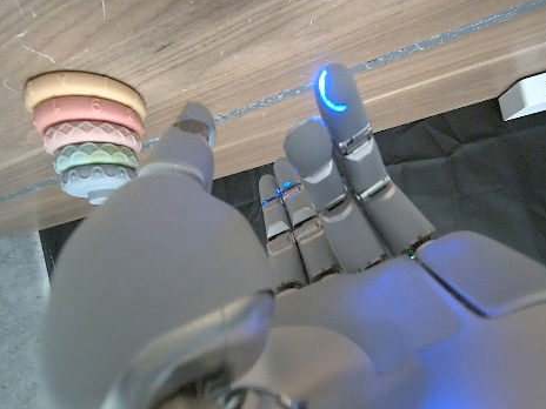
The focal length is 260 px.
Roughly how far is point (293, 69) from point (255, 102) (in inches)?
2.71

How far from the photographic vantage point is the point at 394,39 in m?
0.26

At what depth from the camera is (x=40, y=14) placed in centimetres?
18.4

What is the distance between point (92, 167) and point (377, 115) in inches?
16.08

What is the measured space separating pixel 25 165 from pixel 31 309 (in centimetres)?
70.1

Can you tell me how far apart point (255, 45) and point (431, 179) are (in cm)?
42.3

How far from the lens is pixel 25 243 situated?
2.858ft

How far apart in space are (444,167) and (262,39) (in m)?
0.43

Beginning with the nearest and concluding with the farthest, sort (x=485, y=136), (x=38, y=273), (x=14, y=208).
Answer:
(x=485, y=136) < (x=14, y=208) < (x=38, y=273)

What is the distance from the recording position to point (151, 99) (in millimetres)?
291

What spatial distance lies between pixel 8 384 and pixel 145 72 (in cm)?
98.2

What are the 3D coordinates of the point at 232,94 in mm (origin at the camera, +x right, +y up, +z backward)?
(-45, 115, -307)

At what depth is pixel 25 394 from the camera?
796 millimetres

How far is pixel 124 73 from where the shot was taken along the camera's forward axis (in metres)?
0.25

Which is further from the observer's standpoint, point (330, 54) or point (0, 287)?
point (0, 287)

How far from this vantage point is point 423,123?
502 millimetres

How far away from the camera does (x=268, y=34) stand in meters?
0.23

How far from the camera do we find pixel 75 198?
585mm

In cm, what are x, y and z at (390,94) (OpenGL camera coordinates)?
(17.3, 14.8, -37.4)

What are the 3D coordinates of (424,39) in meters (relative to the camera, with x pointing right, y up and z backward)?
(0.159, 0.158, -0.265)

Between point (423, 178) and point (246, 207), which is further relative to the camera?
point (246, 207)

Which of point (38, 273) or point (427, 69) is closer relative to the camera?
point (427, 69)

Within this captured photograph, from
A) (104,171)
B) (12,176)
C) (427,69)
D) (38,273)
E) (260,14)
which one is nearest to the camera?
(260,14)
